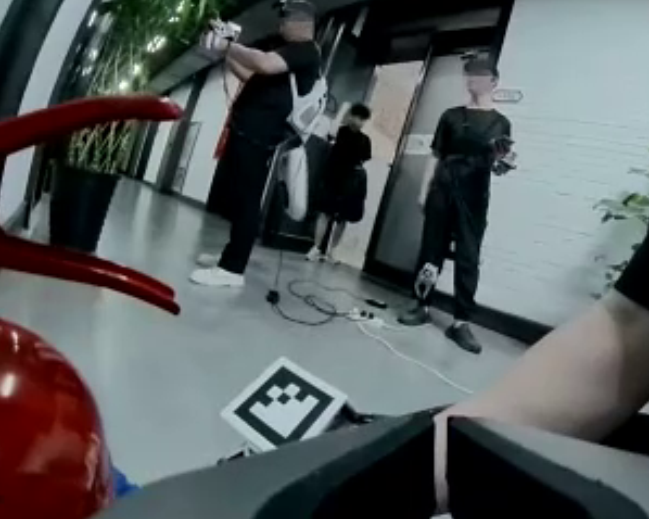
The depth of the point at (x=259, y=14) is 4.27 metres.
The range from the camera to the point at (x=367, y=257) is 3.38 metres.
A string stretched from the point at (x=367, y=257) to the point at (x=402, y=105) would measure 1.75 metres.
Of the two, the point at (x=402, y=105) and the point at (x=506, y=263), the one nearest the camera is the point at (x=506, y=263).
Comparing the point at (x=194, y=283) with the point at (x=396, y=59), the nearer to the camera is the point at (x=194, y=283).
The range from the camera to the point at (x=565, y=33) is 1.86 metres.
